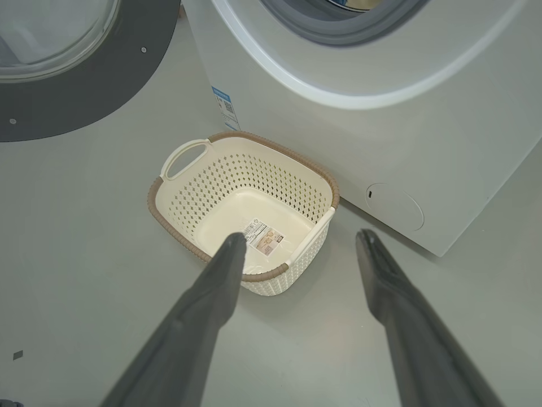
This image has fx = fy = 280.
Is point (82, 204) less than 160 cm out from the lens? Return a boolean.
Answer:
True
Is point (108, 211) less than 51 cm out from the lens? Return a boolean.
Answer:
False
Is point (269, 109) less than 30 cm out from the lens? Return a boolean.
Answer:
False
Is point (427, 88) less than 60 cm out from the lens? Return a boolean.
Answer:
True
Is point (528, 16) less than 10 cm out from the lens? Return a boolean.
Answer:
False
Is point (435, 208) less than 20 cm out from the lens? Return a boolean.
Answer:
False
